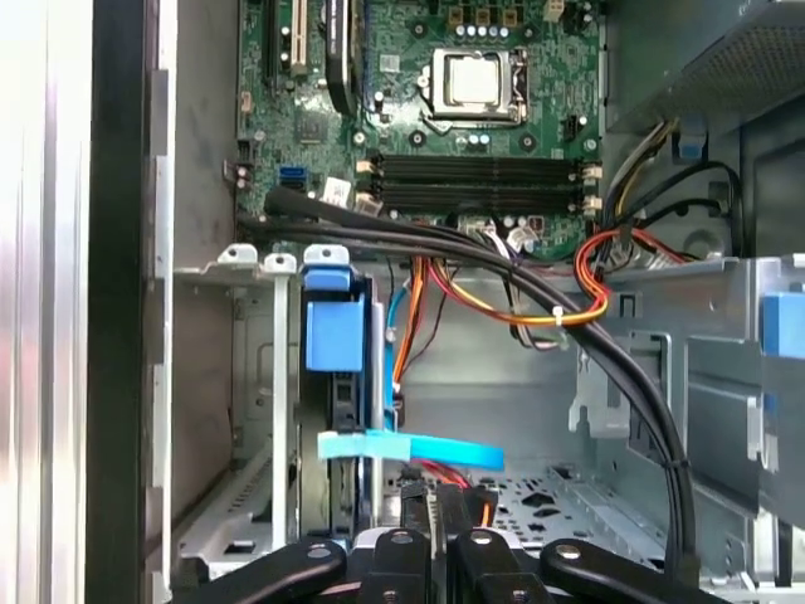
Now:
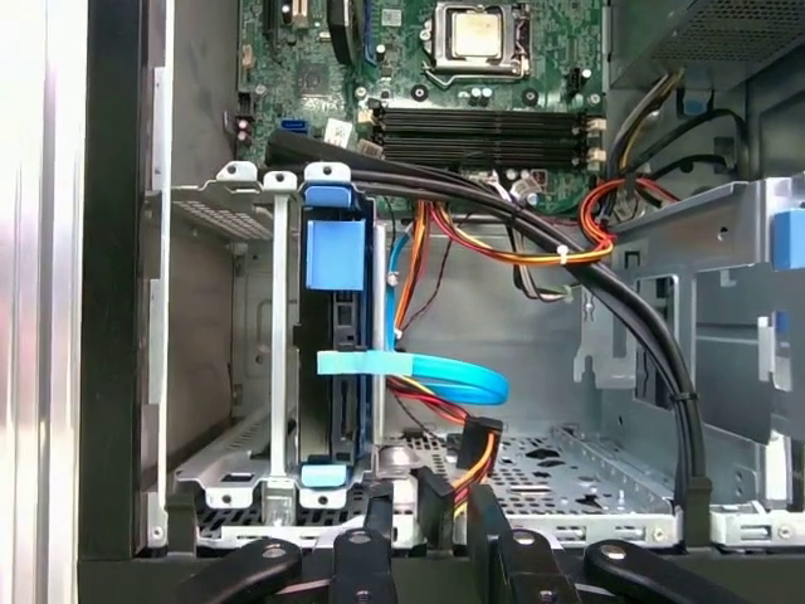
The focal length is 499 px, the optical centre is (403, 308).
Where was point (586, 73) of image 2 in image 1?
[583, 120]
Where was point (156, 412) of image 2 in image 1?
[160, 493]
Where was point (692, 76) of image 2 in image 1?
[687, 121]
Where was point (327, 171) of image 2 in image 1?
[326, 254]
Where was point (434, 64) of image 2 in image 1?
[432, 110]
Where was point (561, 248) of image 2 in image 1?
[557, 309]
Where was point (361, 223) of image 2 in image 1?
[360, 302]
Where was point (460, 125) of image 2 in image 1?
[458, 171]
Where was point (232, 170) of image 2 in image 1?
[232, 253]
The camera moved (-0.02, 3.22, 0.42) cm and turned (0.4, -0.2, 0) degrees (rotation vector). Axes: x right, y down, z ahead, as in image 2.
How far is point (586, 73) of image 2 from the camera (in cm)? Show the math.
Same point in image 1: (583, 120)
Lens distortion: small
Without the rotation = (583, 120) rotated by (-0.4, 0.2, 0) degrees = (584, 124)
Shift in y = 124 - 73 = 51 px
Pixels from centre = 124 - 308 = -184 px
Depth = (focal length * move down - pixels from centre * move ahead) / shift = (499 * 3.22 - (-184) * 0.42) / 51 = (1606.78 - (-77.28)) / 51 = 1684.06 / 51 = 33.0 cm
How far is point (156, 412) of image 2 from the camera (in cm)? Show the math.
Same point in image 1: (160, 493)
Lens distortion: small
Without the rotation = (160, 493) rotated by (-0.4, 0.2, 0) degrees = (162, 497)
Shift in y = 497 - 412 = 85 px
Pixels from centre = 497 - 308 = 189 px
Depth = (focal length * move down - pixels from centre * move ahead) / shift = (499 * 3.22 - 189 * 0.42) / 85 = (1606.78 - 79.38) / 85 = 1527.4 / 85 = 18.0 cm
